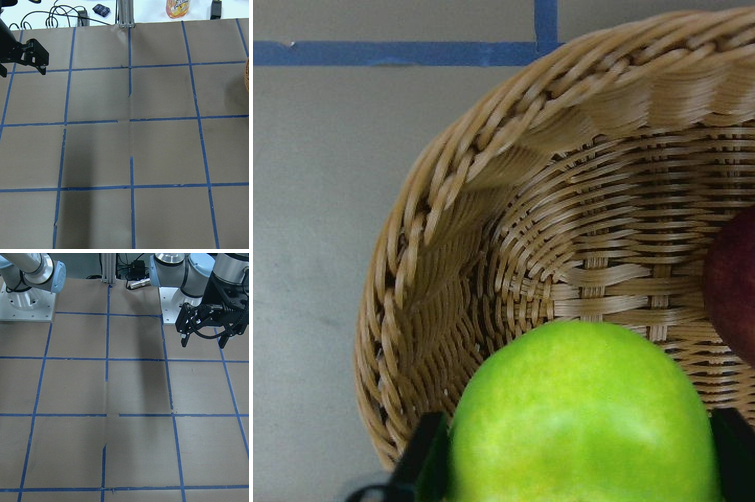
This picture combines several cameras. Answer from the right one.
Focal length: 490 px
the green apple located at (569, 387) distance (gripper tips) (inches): 1.5
